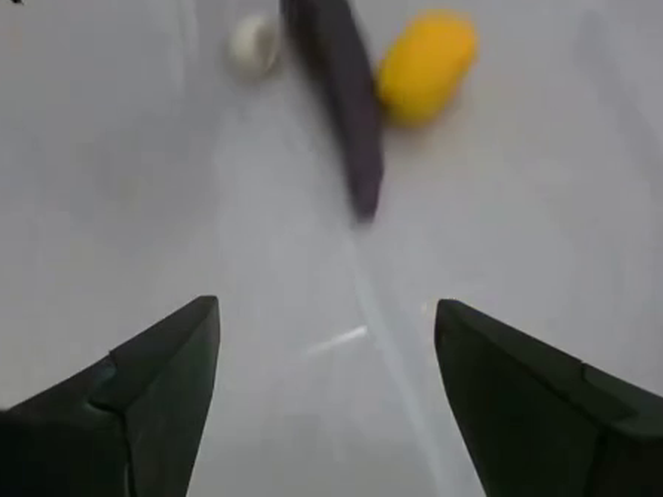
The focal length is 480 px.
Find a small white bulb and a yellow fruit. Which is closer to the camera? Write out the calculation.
Small white bulb: at (256, 36), depth ≈ 28.2 cm
Yellow fruit: at (430, 57), depth ≈ 25.4 cm
Depths: 25.4 < 28.2
Closer to the camera: yellow fruit
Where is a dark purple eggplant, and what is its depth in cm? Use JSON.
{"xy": [315, 6], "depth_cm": 27.5}
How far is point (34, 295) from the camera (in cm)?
25.0
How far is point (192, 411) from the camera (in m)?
0.08
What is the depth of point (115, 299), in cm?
24.8
